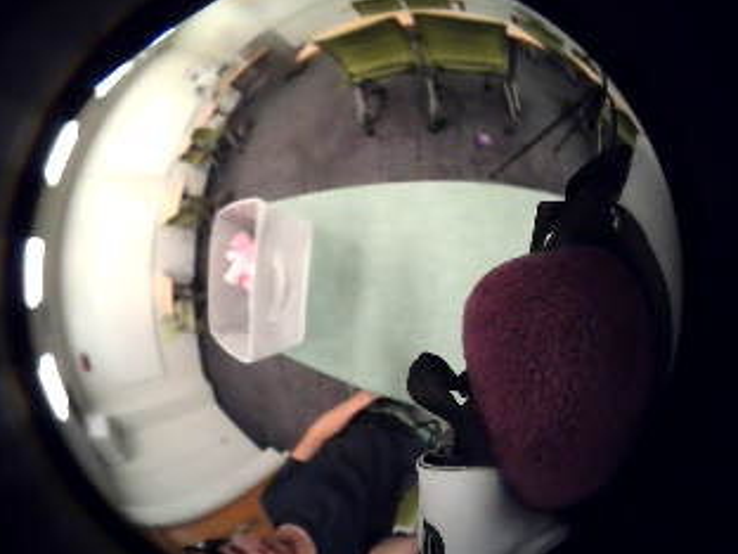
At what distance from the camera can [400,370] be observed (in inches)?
14.90

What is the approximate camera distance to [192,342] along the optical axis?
1.738m

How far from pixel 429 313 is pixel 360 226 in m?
0.236

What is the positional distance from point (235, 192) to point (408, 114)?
6.376ft

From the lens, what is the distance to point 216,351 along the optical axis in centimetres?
174.0

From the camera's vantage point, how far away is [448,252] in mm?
350

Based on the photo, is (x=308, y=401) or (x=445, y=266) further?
(x=308, y=401)

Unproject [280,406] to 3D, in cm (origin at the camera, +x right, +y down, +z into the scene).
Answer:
(-80.7, 131.7, 145.6)

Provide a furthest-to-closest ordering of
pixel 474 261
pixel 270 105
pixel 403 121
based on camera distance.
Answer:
pixel 270 105 > pixel 403 121 > pixel 474 261

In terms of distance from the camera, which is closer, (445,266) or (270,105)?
(445,266)

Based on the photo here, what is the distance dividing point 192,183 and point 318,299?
9.412 ft

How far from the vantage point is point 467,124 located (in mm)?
940

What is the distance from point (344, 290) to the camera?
16.54 inches

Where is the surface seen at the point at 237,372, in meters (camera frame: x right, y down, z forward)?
(-1.446, 1.162, 1.626)

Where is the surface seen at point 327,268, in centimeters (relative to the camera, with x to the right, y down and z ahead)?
(-9.8, -2.0, 43.3)

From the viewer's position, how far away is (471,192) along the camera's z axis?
1.079 feet

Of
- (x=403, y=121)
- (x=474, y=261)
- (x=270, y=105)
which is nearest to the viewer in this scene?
(x=474, y=261)

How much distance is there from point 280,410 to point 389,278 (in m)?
1.949

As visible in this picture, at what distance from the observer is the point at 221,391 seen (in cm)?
176.9

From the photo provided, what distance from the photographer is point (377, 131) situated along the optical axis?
44.83 inches

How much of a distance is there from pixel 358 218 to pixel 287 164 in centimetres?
149.9

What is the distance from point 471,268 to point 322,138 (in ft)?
5.246
